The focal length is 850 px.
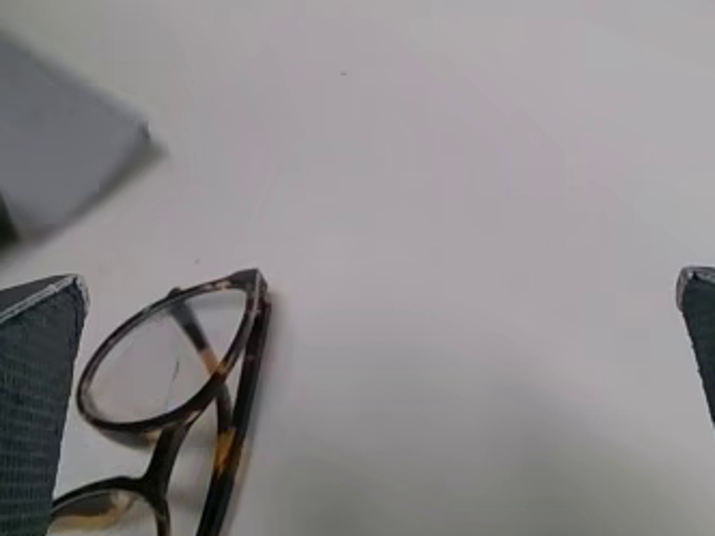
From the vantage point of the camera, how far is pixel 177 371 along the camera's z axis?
0.224 metres

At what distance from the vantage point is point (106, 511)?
19.3cm

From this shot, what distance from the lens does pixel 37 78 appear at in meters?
0.306

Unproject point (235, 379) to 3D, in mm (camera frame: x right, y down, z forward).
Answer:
(-32, 30, 224)

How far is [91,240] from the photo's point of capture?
254 mm

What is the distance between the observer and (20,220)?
256 millimetres

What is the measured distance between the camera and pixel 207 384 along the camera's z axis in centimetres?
22.0

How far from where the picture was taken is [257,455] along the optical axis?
20.9 cm

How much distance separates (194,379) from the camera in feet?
0.731

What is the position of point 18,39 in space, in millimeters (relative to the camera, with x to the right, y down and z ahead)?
(-132, -89, 320)

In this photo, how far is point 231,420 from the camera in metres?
0.215

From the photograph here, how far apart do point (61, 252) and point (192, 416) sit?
7.2 centimetres

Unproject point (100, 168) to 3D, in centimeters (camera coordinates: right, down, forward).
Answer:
(-8.5, -3.3, 27.7)
